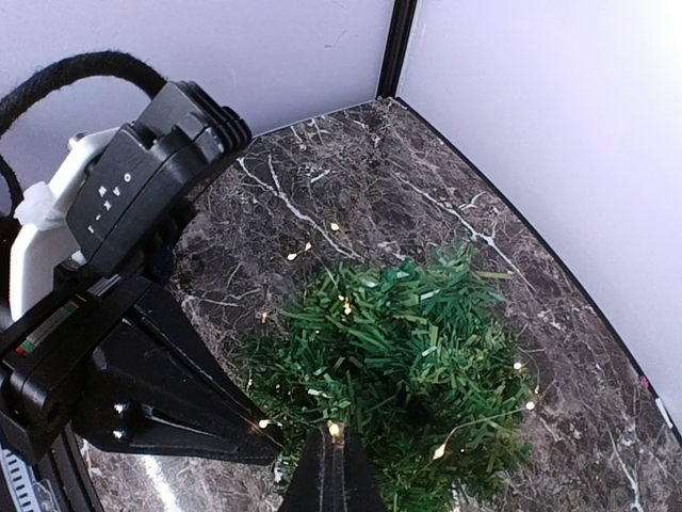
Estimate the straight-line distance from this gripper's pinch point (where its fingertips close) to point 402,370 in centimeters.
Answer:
6.4

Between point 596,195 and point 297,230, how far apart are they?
1.440ft

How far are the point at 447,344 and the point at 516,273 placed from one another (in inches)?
16.66

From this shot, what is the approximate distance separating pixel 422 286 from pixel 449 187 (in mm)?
475

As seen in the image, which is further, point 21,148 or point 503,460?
point 21,148

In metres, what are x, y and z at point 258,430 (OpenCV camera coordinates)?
(-0.028, 0.066, 0.127)

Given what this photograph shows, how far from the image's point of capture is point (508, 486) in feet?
1.094

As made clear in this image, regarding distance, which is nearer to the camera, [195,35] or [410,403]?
[410,403]

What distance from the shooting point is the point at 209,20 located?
16.57 inches

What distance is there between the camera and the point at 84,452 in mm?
309

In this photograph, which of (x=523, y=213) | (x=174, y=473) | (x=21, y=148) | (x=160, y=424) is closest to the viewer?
(x=160, y=424)

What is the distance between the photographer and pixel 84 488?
28.7 cm

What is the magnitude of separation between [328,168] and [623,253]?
1.561 feet

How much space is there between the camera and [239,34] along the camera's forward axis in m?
0.465

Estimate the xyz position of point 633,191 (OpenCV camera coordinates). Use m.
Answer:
(0.411, -0.089, 0.373)

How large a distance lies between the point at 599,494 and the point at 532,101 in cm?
56.8

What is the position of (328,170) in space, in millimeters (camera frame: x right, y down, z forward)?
(-4, -135, 557)

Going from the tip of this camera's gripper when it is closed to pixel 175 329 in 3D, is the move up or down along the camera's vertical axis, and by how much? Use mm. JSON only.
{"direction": "up", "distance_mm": 25}

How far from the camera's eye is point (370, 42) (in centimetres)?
60.7

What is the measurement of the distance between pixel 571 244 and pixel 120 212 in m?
0.609

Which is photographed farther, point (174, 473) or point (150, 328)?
point (174, 473)

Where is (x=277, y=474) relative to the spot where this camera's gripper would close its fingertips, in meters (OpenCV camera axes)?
(-0.056, 0.171, 0.235)

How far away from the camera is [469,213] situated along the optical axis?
538 millimetres

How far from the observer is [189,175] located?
0.074 metres

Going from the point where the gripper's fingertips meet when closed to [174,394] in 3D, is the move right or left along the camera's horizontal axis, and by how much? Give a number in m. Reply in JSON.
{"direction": "left", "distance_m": 0.053}

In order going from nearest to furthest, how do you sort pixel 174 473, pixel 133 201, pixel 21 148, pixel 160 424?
pixel 133 201
pixel 160 424
pixel 174 473
pixel 21 148

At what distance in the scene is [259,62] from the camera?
52.4 cm
